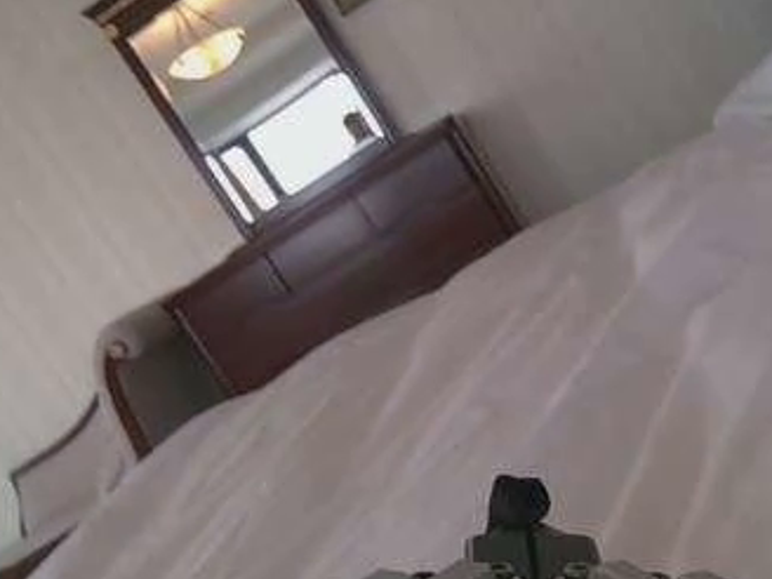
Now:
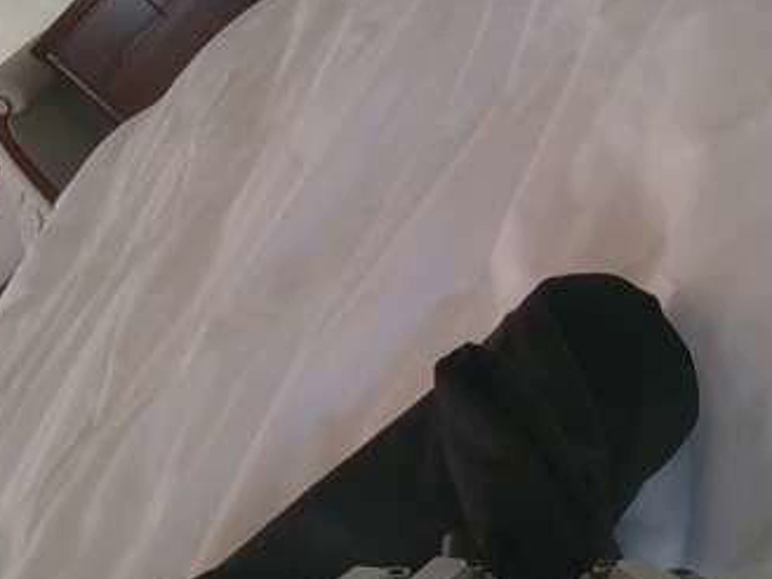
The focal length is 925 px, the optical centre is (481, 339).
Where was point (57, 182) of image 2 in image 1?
[150, 438]
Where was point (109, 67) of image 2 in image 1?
[231, 330]
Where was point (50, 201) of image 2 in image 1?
[137, 455]
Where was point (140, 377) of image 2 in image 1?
out of view
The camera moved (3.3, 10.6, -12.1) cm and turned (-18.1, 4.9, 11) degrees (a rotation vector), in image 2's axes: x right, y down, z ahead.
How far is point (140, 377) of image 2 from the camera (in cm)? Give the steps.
In image 1: out of view, so can't triangulate
Estimated depth ≈ 57.0 cm
